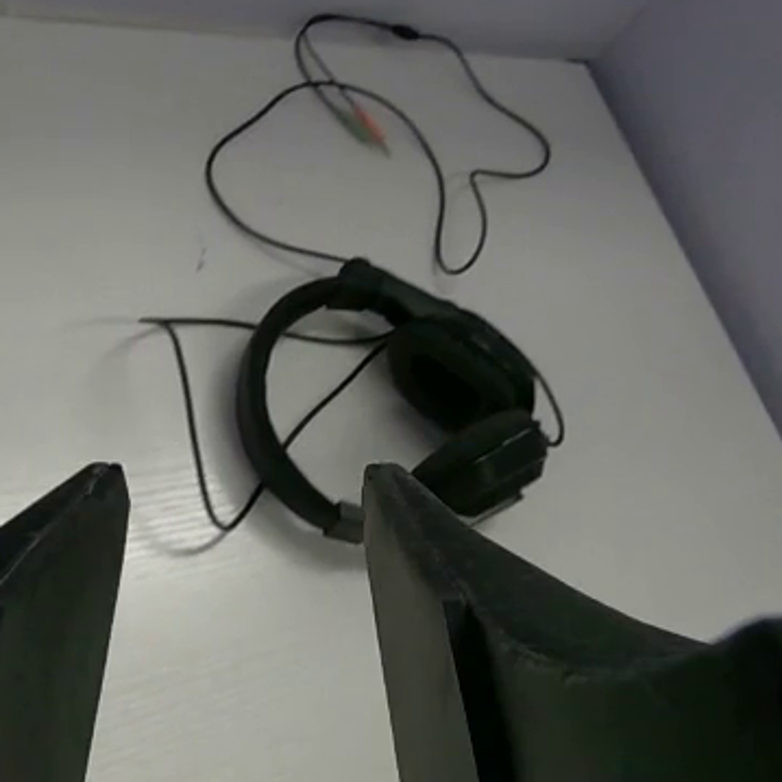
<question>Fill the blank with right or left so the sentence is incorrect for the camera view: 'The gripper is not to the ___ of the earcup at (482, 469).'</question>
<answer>left</answer>
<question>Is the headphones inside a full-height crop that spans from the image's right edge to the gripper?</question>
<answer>yes</answer>
